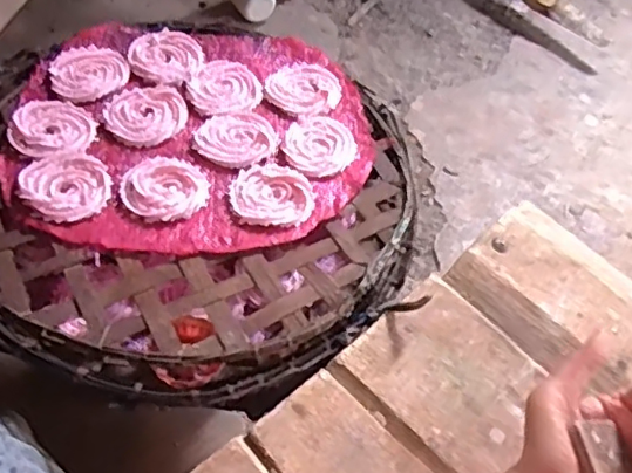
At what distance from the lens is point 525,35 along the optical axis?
1.428 metres

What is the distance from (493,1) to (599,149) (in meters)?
0.471

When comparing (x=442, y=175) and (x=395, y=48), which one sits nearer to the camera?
(x=442, y=175)

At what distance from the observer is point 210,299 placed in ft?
1.821

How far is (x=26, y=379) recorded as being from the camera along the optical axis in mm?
824

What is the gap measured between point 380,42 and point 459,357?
3.094ft

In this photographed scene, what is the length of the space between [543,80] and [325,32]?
428 millimetres

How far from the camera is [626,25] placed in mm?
1492

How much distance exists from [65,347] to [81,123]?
0.245m

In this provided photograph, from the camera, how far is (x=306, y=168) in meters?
0.658

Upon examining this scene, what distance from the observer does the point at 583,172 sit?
1.199 meters

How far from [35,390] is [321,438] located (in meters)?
0.454

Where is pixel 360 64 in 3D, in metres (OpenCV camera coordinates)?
(0.084, -0.325, 1.322)

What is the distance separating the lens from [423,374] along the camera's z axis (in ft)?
1.823

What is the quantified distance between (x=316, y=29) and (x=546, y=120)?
467mm

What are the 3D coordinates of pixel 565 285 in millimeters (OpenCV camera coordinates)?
(222, 43, 630)

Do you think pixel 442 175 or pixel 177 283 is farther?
pixel 442 175

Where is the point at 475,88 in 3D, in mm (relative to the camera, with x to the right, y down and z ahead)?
(299, -279, 1322)

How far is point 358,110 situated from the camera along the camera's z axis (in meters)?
0.721

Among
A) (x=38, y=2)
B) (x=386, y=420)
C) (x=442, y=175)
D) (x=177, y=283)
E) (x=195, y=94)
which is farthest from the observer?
(x=38, y=2)

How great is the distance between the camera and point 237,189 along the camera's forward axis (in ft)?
2.077

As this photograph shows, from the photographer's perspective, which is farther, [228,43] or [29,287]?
[228,43]

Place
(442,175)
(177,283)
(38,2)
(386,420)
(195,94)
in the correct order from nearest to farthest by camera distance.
(386,420)
(177,283)
(195,94)
(442,175)
(38,2)
